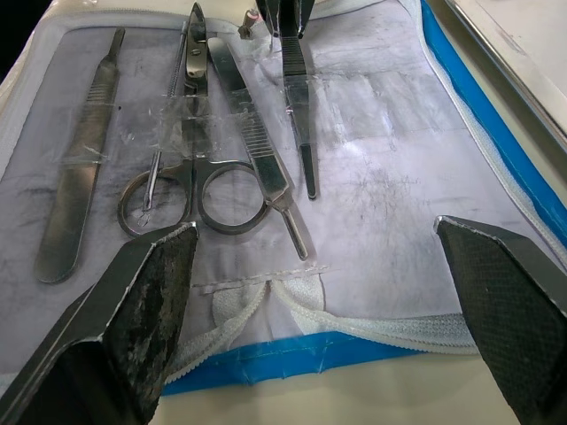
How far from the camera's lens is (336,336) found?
95 mm

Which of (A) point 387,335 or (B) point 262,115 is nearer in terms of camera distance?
(A) point 387,335

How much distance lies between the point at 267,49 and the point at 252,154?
0.066 meters

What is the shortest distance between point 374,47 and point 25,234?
0.159m

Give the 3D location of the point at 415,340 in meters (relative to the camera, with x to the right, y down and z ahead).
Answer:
(0.035, 0.035, 0.093)

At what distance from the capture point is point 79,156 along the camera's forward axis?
0.387 ft

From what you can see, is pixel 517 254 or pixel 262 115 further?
pixel 262 115

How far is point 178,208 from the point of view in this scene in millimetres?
119

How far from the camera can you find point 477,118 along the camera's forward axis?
5.45 inches

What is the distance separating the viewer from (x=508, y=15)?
0.178m

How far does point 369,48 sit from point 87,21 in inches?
5.29

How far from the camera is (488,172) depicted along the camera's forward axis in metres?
0.122

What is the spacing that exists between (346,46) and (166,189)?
4.34 inches

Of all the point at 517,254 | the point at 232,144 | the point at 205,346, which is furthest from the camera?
the point at 232,144

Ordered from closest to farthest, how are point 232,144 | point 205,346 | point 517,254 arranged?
point 517,254, point 205,346, point 232,144

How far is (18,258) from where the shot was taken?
9.7 centimetres

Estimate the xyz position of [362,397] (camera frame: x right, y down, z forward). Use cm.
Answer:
(2.0, 4.8, 8.9)

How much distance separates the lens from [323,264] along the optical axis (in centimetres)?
10.6

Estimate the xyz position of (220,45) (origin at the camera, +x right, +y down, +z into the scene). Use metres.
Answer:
(-0.029, -0.075, 0.158)

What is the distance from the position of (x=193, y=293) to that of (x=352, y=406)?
0.052 metres

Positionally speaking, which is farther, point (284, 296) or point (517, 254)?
point (284, 296)

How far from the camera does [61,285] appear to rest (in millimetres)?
94

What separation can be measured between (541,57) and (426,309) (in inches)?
5.48
